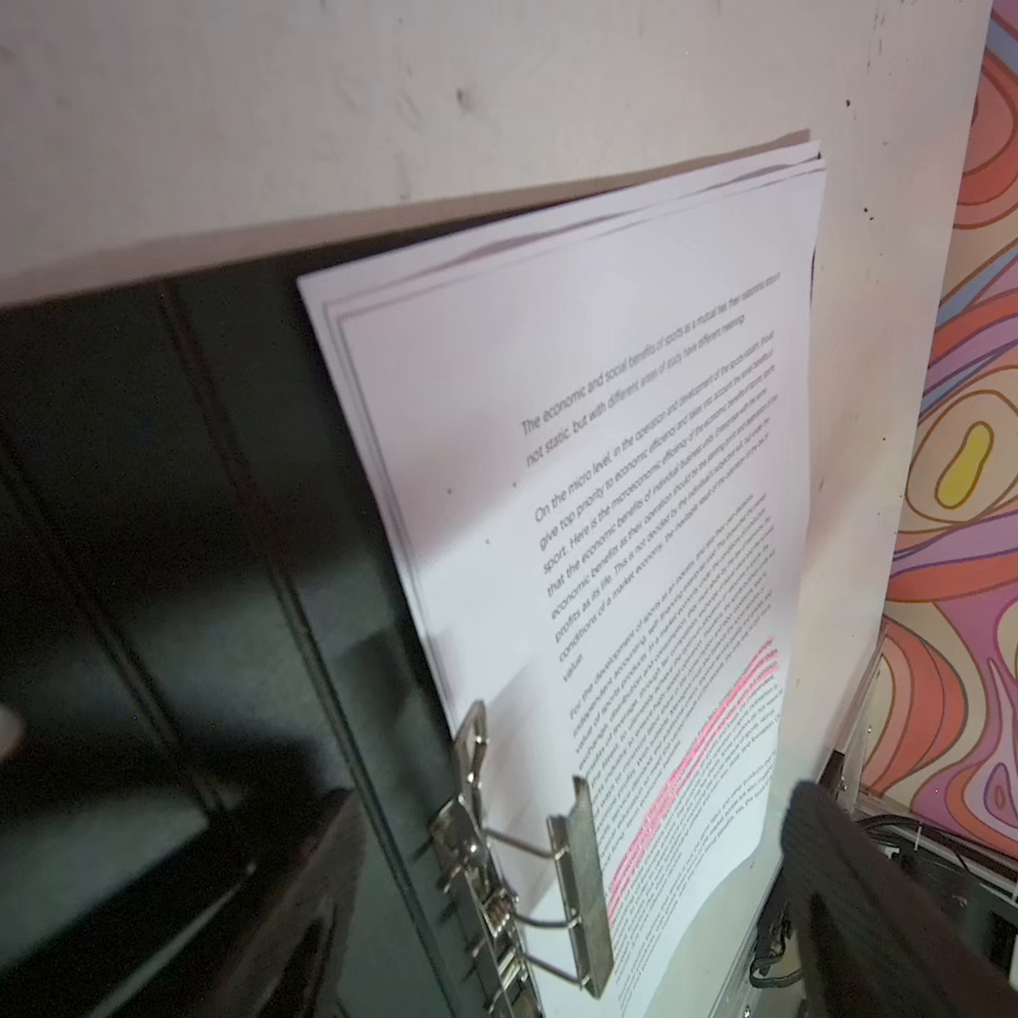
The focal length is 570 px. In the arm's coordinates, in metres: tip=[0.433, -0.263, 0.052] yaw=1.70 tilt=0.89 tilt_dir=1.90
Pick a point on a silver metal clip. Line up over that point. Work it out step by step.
Silver metal clip: at (461, 839)
Spot straight below the gripper: (427, 737)
Error right in the image ≈ 0.006 m
Error up in the image ≈ -0.030 m
Image right, in the arm's axes = (cos(yaw), sin(yaw)) = (cos(1.70), sin(1.70)) = (-0.129, 0.992)
Image up, in the arm's axes = (-sin(yaw), cos(yaw)) = (-0.992, -0.129)
Move = error right · image right + error up · image up = 0.006 · (-0.129, 0.992) + (-0.030) · (-0.992, -0.129) = (0.029, 0.010) m
New position = tip + move = (0.433, -0.263) + (0.029, 0.010) = (0.462, -0.253) m
Distance to move = √(0.029² + 0.010²) = 0.031 m
Lined up to begin with (within 0.02 m)? 0.031 ≥ 0.02, so no
